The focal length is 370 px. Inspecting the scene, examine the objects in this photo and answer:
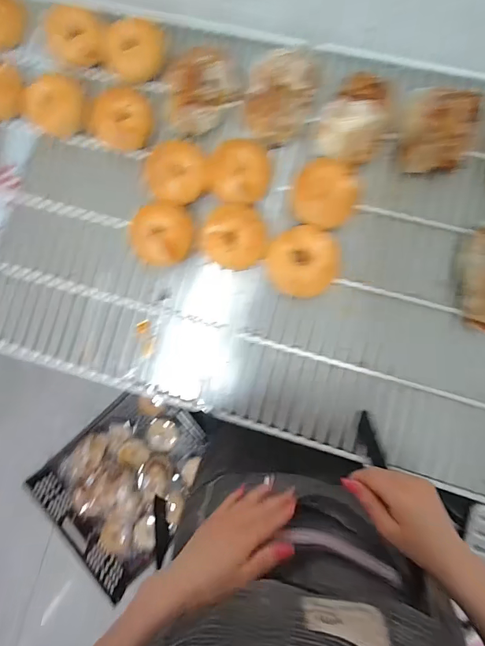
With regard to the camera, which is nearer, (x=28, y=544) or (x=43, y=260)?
(x=43, y=260)

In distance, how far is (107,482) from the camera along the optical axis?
118.4 centimetres

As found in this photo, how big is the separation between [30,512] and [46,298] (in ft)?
3.865

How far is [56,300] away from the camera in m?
0.565

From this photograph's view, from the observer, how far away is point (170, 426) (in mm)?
1340

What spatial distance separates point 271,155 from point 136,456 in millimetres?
1044

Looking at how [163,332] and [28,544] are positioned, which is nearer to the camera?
[163,332]

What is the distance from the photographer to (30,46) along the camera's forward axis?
549 millimetres

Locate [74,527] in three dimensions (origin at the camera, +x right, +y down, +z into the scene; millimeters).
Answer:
(-538, 646, 1210)

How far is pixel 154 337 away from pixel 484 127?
0.596 meters

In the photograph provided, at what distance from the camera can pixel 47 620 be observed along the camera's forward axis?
126.1cm

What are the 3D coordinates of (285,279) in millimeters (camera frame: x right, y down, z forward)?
(60, -66, 536)

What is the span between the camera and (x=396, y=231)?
0.553 metres

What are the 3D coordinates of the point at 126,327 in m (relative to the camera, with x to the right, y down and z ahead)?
(-0.184, 0.005, 0.574)

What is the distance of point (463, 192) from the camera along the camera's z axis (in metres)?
0.556

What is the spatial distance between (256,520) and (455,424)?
1.050 ft

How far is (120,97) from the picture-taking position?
1.726 ft

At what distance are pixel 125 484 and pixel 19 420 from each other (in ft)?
1.674

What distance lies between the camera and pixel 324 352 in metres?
0.562

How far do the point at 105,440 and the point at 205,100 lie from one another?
109.5 centimetres

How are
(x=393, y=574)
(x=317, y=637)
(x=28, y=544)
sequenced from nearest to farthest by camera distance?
(x=317, y=637), (x=393, y=574), (x=28, y=544)

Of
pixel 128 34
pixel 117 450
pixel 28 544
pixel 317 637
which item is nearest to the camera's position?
pixel 317 637
